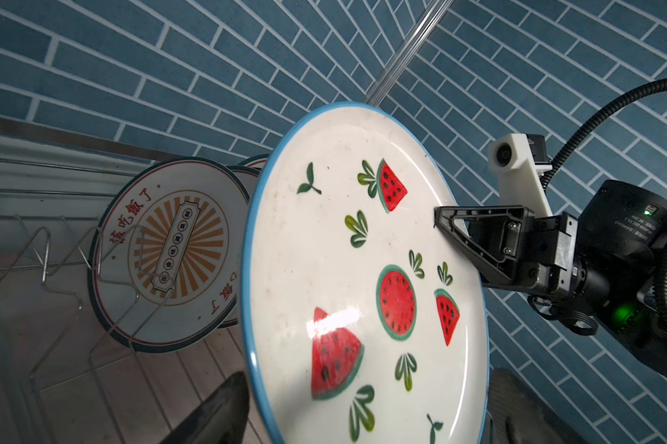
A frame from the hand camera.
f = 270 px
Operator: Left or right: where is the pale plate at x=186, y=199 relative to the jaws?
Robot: left
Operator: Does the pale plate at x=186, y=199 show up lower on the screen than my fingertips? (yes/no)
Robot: no
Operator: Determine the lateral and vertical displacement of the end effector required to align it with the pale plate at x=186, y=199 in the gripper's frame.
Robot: left by 19.2 cm, then down by 2.0 cm
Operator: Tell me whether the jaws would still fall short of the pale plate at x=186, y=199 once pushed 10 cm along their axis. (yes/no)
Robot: yes
